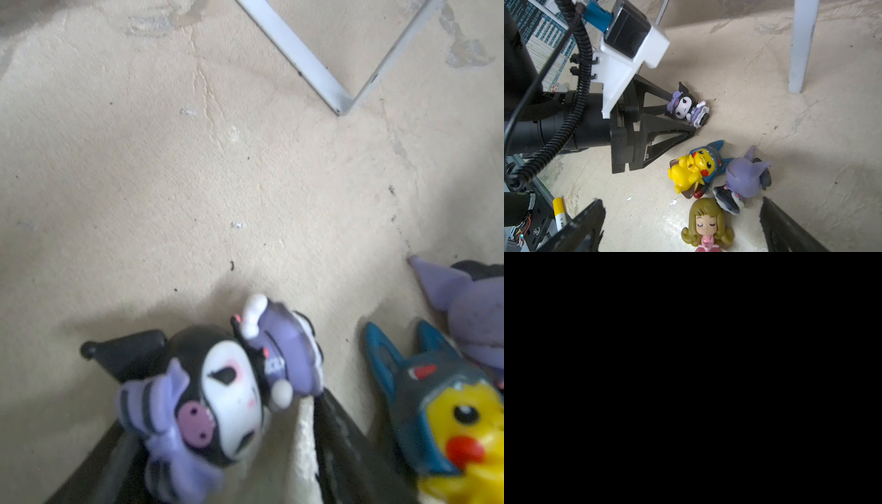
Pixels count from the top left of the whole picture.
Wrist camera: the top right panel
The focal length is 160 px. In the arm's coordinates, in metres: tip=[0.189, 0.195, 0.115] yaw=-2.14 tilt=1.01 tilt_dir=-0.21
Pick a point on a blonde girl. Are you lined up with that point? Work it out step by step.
Blonde girl: at (707, 228)
Going straight down, the gripper lands at: (720, 207)
Offset right in the picture ≈ -0.012 m
Offset up in the picture ≈ -0.016 m
Picture right, in the arm's axes = (cos(yaw), sin(yaw)) = (cos(-2.14), sin(-2.14)) = (-0.539, -0.842)
Picture up, in the arm's axes = (-sin(yaw), cos(yaw)) = (0.842, -0.539)
Move = offset right * picture right + offset up * picture up = -0.012 * (-0.539, -0.842) + (-0.016) * (0.842, -0.539) = (-0.007, 0.019) m
New position = tip + move = (0.189, 0.195) + (-0.007, 0.019) = (0.182, 0.214) m
Distance to move = sqrt((-0.007)^2 + 0.019^2) = 0.02025 m
Lined up (within 0.02 m)? 0.02025 >= 0.02, so no
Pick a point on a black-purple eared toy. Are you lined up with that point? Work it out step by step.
Black-purple eared toy: at (685, 106)
Going straight down, the gripper lands at: (720, 207)
Offset right in the picture ≈ -0.036 m
Offset up in the picture ≈ 0.115 m
Picture right, in the arm's axes = (cos(yaw), sin(yaw)) = (cos(-2.14), sin(-2.14)) = (-0.539, -0.842)
Picture up, in the arm's axes = (-sin(yaw), cos(yaw)) = (0.842, -0.539)
Move = offset right * picture right + offset up * picture up = -0.036 * (-0.539, -0.842) + 0.115 * (0.842, -0.539) = (0.116, -0.032) m
New position = tip + move = (0.189, 0.195) + (0.116, -0.032) = (0.305, 0.163) m
Distance to move = sqrt(0.116^2 + (-0.032)^2) = 0.120 m
Lined up (within 0.02 m)? 0.120 >= 0.02, so no
